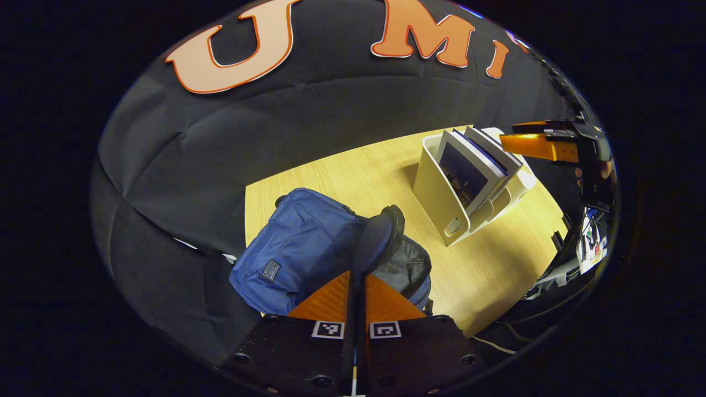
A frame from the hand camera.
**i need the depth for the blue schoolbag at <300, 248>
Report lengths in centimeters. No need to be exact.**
35 cm

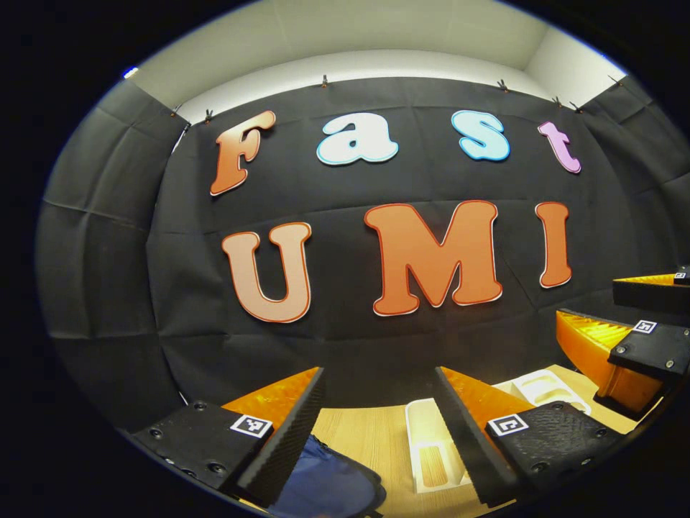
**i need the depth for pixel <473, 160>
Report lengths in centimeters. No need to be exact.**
57 cm

